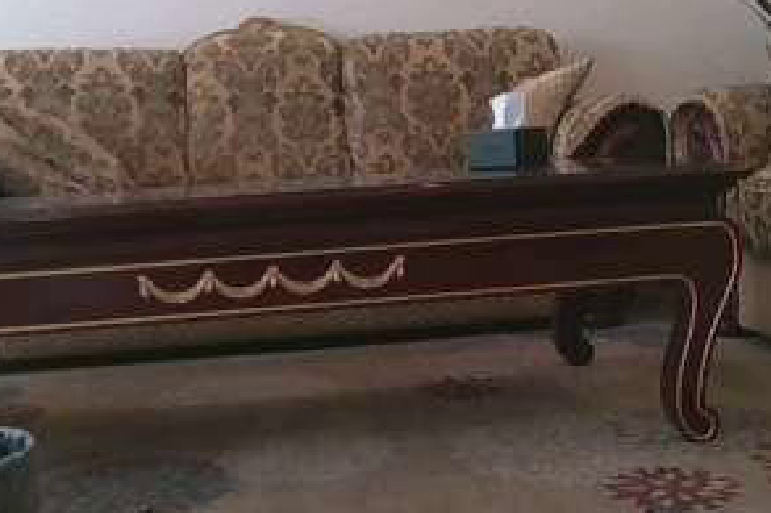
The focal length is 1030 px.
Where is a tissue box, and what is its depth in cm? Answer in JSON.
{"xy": [503, 148], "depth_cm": 207.4}
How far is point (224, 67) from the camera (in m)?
3.454
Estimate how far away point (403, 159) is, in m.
3.341
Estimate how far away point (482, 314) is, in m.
2.974
